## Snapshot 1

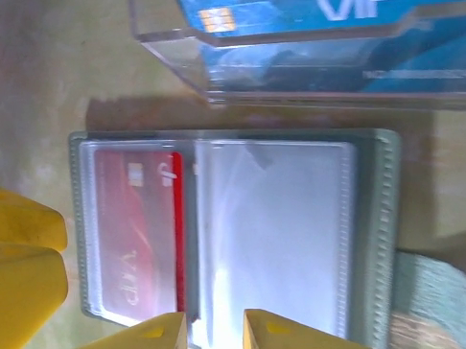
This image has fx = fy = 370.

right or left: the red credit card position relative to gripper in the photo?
left
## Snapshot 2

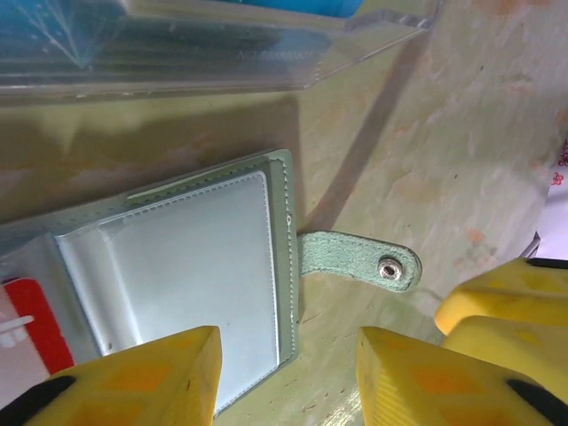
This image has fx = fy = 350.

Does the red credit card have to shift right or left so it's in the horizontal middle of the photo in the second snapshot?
right
